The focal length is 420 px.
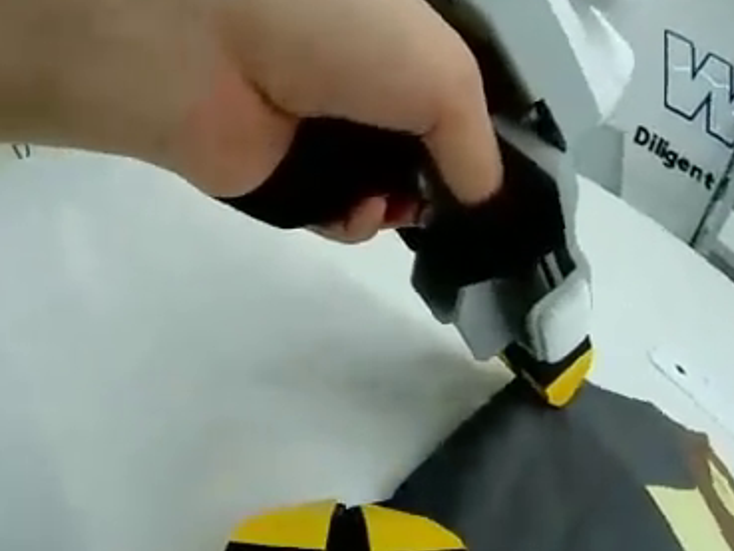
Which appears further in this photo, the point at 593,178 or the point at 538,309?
the point at 593,178

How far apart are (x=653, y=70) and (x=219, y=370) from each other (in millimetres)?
2584

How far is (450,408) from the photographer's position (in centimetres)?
16.8

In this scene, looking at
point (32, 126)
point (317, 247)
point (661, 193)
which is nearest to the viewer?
point (32, 126)

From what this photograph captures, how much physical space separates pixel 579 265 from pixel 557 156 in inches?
1.32

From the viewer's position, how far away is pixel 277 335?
178mm

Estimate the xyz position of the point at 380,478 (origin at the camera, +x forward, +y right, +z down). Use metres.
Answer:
(0.132, 0.006, 0.069)

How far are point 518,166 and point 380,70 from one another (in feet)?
0.15

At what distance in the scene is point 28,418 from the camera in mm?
105

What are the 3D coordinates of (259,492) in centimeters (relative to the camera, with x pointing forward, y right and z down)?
(11.5, -3.3, 6.7)

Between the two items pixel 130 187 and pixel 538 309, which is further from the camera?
pixel 130 187

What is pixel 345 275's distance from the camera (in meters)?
0.23

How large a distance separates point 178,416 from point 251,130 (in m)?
0.10

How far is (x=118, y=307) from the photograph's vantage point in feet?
0.54

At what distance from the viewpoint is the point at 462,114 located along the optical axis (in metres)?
0.08

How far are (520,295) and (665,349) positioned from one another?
24.7 cm

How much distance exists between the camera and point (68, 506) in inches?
3.45

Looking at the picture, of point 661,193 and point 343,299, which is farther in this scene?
point 661,193

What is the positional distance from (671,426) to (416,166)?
0.22m

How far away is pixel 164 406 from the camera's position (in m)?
0.13

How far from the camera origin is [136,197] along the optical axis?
0.25 metres

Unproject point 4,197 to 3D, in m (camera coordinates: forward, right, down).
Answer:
(0.214, -0.256, -0.064)

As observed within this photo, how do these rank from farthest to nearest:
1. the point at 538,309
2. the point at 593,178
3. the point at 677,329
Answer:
the point at 593,178
the point at 677,329
the point at 538,309
